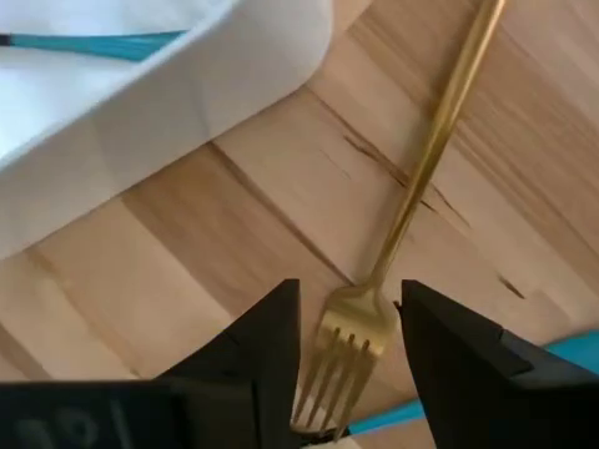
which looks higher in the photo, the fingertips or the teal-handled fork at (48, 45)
the teal-handled fork at (48, 45)
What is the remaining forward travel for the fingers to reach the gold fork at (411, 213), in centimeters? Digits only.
2.8
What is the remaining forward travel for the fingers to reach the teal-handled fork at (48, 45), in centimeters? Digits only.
6.5
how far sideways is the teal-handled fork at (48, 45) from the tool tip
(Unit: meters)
left 0.109
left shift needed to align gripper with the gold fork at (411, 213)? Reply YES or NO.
NO
